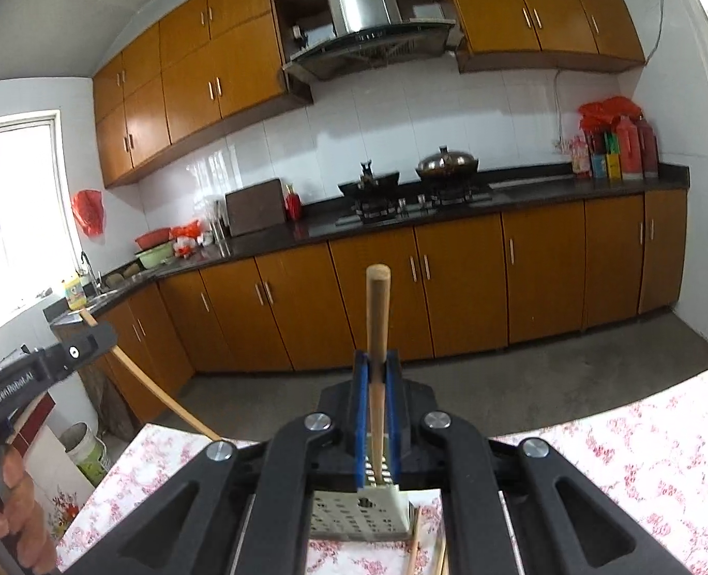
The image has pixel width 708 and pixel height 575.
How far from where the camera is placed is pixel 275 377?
1780 millimetres

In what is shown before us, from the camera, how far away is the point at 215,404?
1629 mm

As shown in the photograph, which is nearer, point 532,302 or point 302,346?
point 532,302

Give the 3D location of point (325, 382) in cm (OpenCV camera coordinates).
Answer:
(-15.6, 50.8, 164.2)

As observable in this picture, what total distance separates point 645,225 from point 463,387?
122.0 centimetres

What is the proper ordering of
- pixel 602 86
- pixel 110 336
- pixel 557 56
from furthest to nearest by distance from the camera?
pixel 602 86, pixel 557 56, pixel 110 336

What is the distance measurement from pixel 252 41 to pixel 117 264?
1.768 metres

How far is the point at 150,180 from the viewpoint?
6.815 ft

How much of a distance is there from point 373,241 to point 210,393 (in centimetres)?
134.9

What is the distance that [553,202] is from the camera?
1.121 m

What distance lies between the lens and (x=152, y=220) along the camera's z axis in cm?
220.2

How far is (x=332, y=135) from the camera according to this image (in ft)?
5.672

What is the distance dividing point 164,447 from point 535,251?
1452 millimetres

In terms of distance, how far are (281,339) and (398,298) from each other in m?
0.662

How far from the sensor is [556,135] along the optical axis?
144.9 centimetres

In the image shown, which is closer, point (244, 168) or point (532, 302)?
point (532, 302)

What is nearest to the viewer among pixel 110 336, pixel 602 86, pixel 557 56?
pixel 110 336

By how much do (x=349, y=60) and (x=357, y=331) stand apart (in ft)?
4.586

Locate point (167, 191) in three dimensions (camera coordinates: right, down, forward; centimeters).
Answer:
(-145.9, -73.0, 208.5)

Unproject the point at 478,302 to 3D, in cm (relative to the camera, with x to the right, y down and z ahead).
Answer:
(56.1, 6.8, 136.5)

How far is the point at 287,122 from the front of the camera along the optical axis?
1745mm

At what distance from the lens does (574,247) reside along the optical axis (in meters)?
1.170
